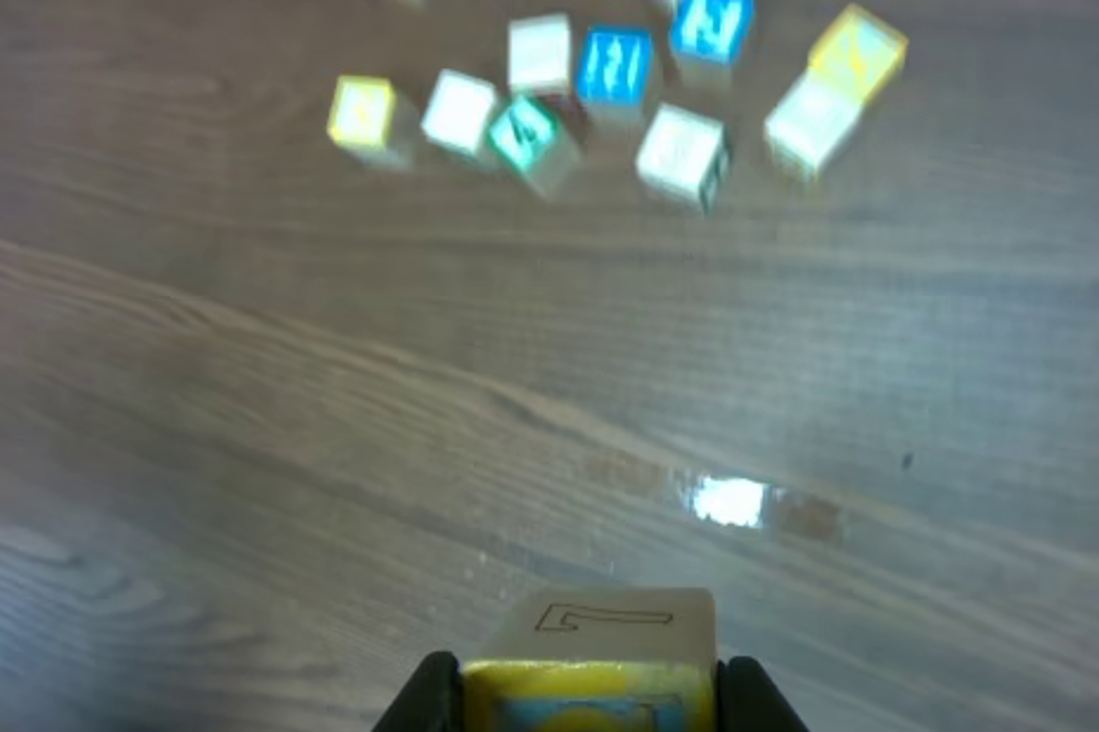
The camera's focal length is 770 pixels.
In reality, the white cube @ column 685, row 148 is 3.7 centimetres wide.
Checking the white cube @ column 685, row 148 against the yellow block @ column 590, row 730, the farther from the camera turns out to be the white cube.
